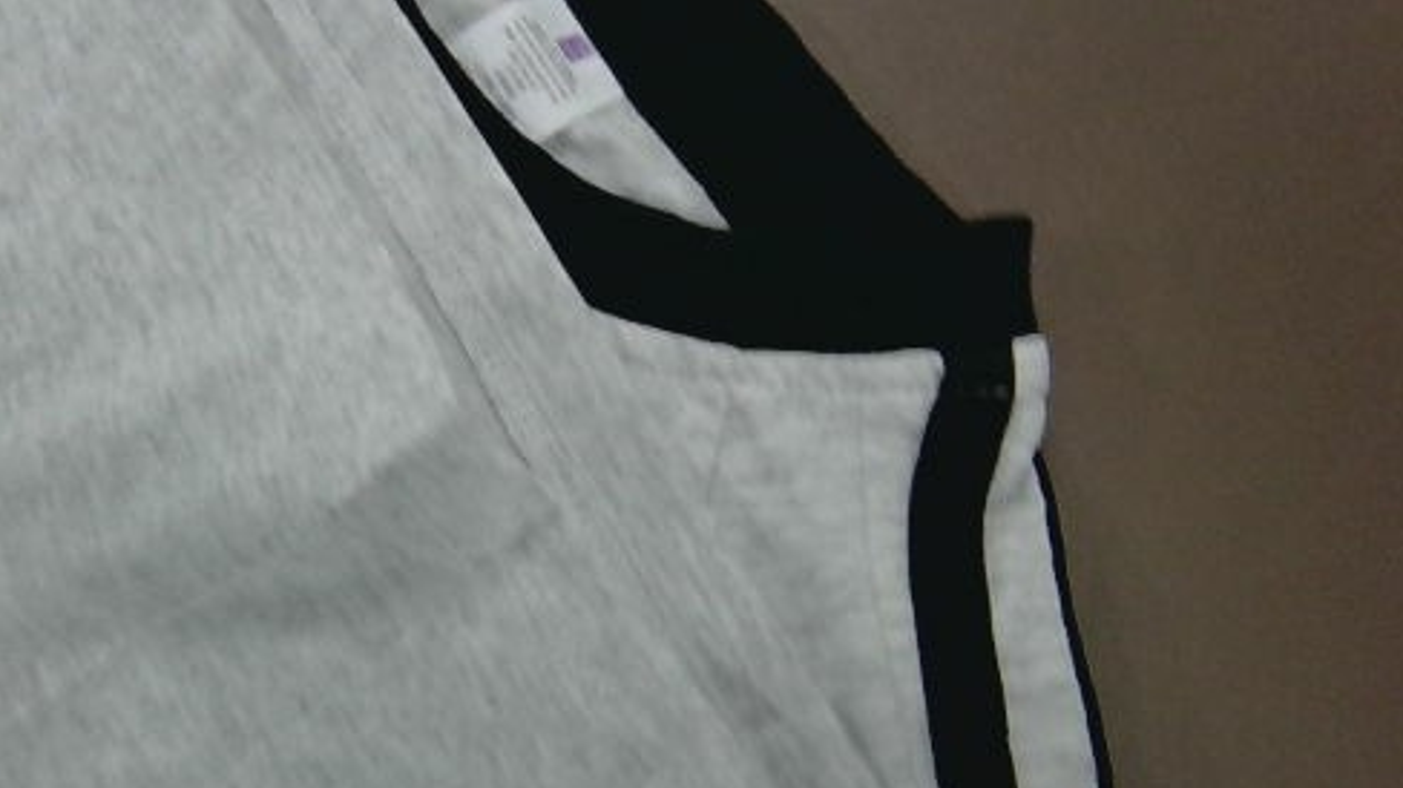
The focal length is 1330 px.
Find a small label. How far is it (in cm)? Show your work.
Location: (524, 53)
Endpoints: (490, 99), (586, 35)
Apparent size = √((586 − 490)² + (99 − 35)²) = 115 px
Real size ≈ 2.0 cm
Depth = focal length × real size / apparent size = 1330 × 2.0 / 115 = 23.1 cm
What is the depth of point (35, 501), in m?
0.231
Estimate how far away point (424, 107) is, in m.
0.234
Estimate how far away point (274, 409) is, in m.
0.229
